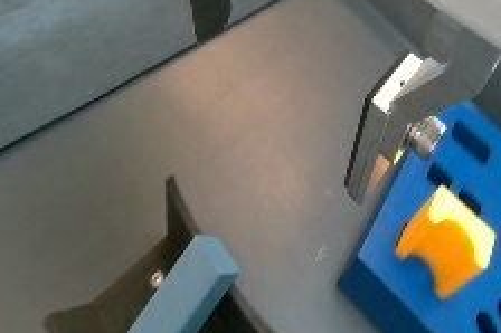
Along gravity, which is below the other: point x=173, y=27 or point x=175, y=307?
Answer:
Point x=173, y=27
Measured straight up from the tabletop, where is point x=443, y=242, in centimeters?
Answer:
About 7.9 cm
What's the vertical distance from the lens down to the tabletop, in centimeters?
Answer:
About 29.7 cm
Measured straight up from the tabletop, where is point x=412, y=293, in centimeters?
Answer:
About 5.0 cm
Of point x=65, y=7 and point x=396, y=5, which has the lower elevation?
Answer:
Point x=396, y=5
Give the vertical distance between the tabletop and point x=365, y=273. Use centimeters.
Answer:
About 4.1 cm
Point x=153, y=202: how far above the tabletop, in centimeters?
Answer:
About 0.0 cm
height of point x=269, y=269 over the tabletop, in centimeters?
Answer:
About 0.0 cm
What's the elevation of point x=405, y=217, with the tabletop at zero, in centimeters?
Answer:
About 5.0 cm
